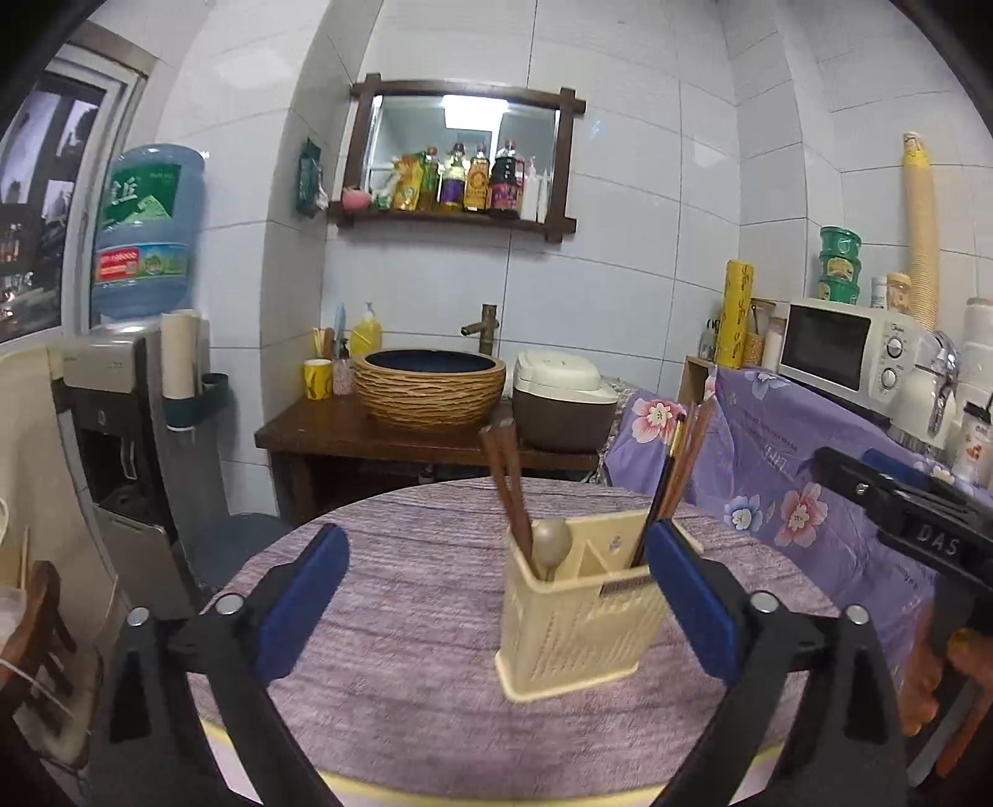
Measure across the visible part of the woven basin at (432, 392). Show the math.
True span ≈ 35.5 cm
Opposite edges: (354, 391), (502, 391)
Apparent span = 502 - 354 = 148 px
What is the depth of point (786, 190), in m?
0.852
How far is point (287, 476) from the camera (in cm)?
91.6
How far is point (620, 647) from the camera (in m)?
0.268
